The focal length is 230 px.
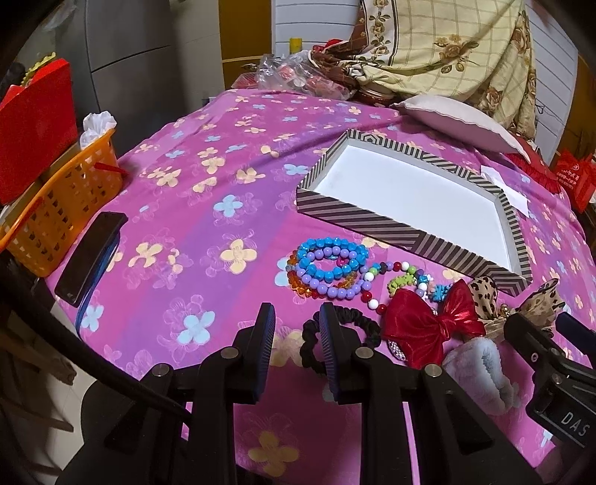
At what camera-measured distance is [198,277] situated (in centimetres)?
22.3

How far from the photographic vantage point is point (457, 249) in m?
0.21

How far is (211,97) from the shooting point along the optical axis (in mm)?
1270

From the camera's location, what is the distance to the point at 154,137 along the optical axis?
49.0 centimetres

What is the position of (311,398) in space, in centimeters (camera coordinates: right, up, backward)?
(1.0, -11.7, -15.4)

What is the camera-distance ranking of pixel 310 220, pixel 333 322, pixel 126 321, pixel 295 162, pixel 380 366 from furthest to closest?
pixel 295 162
pixel 310 220
pixel 126 321
pixel 333 322
pixel 380 366

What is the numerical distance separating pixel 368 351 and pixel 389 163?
380 mm

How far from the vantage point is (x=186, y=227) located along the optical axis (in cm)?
26.7

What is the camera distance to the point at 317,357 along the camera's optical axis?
0.575 feet

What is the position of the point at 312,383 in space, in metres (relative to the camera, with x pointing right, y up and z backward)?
(0.011, -0.107, -0.162)

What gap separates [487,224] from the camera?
0.929ft

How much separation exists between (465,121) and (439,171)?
24.3 centimetres

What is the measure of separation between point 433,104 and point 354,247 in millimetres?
503

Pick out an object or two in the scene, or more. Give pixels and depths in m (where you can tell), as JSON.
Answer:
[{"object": "striped box lid", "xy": [357, 220], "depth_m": 0.248}, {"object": "orange basket", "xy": [56, 209]}, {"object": "dark phone", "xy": [89, 257]}, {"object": "black scrunchie", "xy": [350, 328]}, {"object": "red bow", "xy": [424, 324], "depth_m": 0.169}]

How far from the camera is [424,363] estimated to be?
0.503ft

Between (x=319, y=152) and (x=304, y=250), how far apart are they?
0.24m

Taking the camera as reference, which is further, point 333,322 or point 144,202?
point 144,202

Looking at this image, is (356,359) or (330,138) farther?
(330,138)
